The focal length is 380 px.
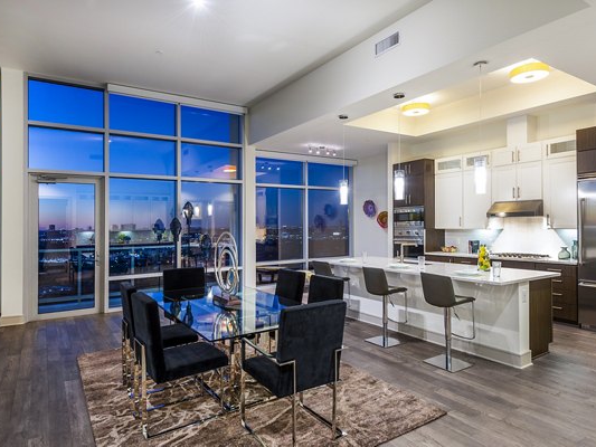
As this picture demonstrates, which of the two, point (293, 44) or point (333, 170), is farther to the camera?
point (333, 170)

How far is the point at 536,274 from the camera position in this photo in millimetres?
3979

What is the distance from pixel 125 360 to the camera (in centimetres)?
348

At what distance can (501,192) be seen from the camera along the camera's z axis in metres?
6.26

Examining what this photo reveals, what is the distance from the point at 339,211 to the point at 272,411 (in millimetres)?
7077

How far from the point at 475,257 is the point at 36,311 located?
6.94 m

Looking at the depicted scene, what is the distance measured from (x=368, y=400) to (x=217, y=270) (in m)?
1.86

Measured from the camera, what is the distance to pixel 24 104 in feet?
18.5

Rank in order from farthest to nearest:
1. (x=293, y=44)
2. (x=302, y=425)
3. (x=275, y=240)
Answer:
(x=275, y=240) > (x=293, y=44) > (x=302, y=425)

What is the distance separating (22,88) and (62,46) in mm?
1349

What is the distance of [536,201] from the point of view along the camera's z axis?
575cm

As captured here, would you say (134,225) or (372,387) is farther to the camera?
(134,225)

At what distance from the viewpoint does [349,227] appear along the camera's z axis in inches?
384

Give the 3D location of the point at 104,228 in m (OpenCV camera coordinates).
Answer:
(-3.11, 0.08, 6.20)

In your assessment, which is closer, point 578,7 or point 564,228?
point 578,7

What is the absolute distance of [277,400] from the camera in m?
3.11

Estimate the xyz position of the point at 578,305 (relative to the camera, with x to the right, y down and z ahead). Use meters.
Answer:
(3.75, 1.10, 5.07)

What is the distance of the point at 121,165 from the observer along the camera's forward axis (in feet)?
20.9

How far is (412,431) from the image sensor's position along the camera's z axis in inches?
103

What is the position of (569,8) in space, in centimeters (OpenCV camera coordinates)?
(202, -160, 282)

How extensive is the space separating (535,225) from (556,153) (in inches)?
46.1

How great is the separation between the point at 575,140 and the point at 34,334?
7.82 metres

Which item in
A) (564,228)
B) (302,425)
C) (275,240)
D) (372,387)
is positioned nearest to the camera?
(302,425)
